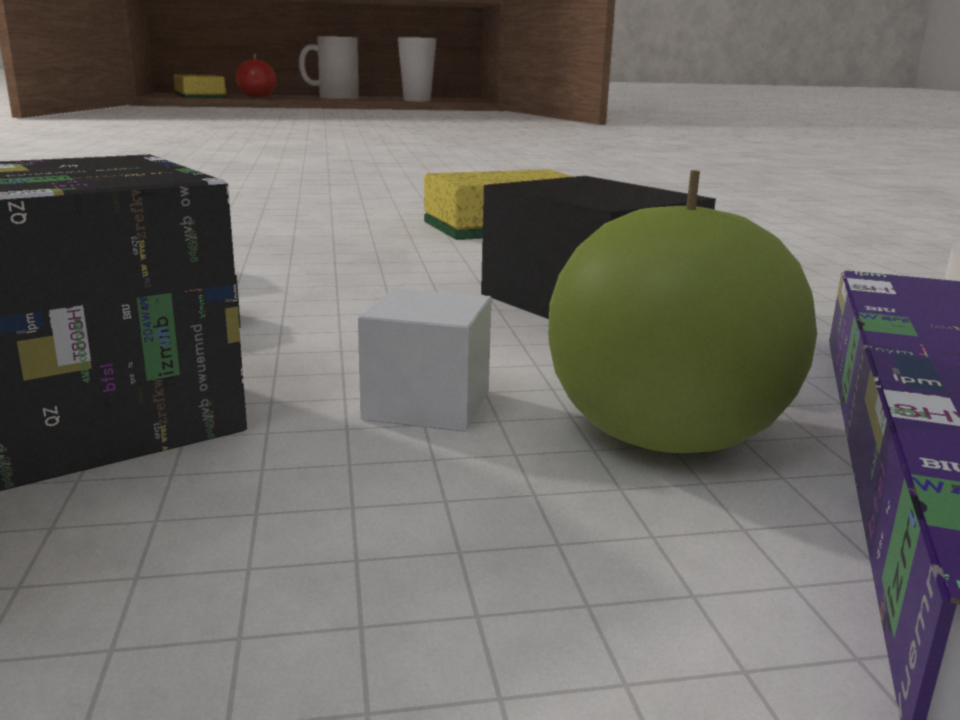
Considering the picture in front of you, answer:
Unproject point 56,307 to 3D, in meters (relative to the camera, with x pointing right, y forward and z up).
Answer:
(-0.103, 0.203, 0.013)

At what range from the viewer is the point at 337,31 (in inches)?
65.68

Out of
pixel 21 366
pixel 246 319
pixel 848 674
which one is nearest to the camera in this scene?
pixel 848 674

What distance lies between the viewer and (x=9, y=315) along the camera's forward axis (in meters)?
0.197

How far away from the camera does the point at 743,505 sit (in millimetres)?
211

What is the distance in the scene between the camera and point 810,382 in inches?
11.51

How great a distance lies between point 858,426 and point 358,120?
1186mm

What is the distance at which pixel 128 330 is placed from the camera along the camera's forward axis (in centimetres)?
21.5

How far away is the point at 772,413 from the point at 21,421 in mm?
188

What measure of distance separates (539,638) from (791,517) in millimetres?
81

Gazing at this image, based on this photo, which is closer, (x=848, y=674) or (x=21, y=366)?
(x=848, y=674)

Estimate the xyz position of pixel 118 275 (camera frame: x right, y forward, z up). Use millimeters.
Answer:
(-90, 209, 21)

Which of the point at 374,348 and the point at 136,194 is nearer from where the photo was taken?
the point at 136,194

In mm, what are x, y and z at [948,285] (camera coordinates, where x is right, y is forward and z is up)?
(171, 306, 27)

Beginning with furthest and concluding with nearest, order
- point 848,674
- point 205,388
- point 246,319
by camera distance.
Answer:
point 246,319, point 205,388, point 848,674

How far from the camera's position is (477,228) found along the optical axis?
0.501m

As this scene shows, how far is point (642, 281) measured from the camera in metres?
0.205

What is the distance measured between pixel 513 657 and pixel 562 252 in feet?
0.690

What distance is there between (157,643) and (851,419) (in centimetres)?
19.5

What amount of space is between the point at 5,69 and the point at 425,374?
1.180 m

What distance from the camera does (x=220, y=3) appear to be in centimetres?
161.5

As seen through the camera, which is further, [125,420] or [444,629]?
[125,420]

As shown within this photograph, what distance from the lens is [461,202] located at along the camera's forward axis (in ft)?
1.607
